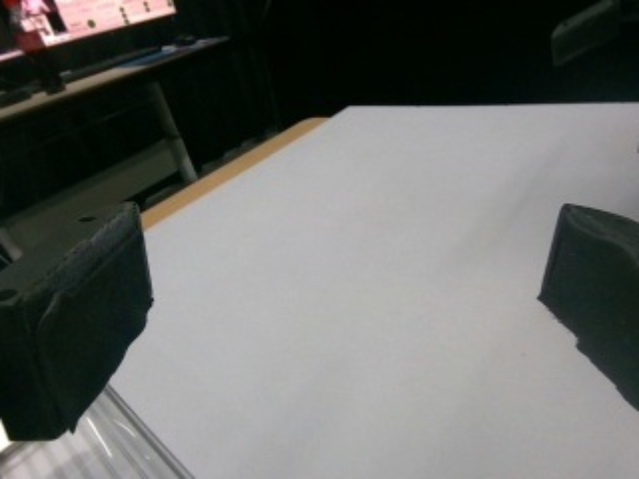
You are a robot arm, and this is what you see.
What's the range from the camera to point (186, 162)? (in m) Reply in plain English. Maybe 1.88 m.
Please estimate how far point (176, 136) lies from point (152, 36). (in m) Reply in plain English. ~0.57 m
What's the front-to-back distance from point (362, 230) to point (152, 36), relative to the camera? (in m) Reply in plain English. 1.62 m, approximately.
